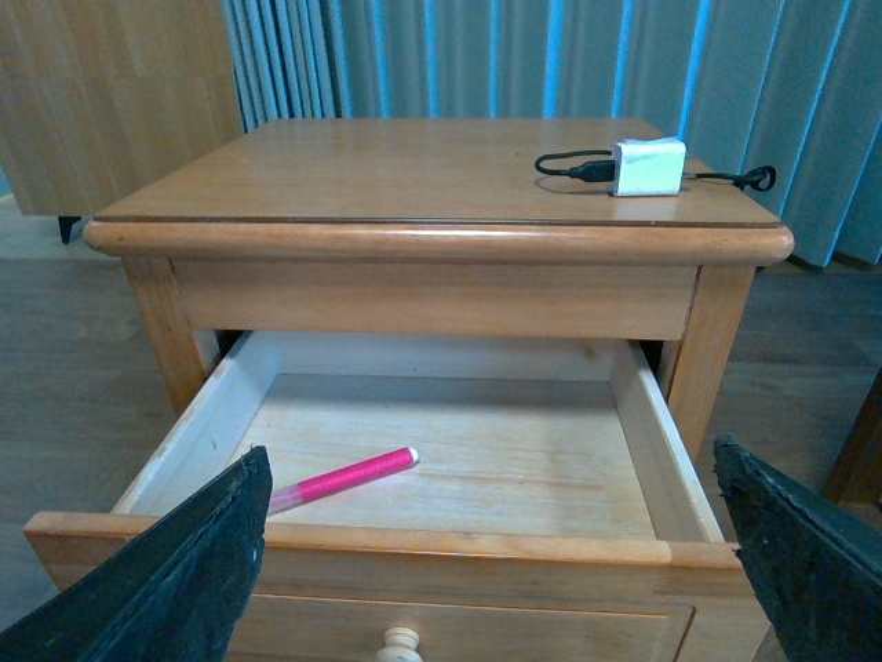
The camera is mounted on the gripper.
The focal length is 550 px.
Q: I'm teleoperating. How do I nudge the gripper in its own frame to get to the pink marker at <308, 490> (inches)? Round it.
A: Left: 4 in; down: 9 in; forward: 9 in
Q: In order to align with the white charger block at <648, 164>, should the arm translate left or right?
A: Right
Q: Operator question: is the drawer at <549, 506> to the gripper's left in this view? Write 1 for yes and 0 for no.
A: 0
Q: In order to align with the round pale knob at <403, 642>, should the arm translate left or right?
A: Left
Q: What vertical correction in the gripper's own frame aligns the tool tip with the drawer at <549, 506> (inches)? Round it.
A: Down: 10 in
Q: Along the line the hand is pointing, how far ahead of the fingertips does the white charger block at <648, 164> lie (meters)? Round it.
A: Roughly 0.32 m
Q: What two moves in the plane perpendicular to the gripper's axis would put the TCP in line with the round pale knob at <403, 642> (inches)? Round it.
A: Left: 1 in; down: 8 in
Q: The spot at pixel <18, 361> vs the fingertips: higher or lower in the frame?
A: Higher
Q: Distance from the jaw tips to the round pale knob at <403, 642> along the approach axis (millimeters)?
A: Roughly 89 mm
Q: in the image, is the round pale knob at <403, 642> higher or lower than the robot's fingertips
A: Lower
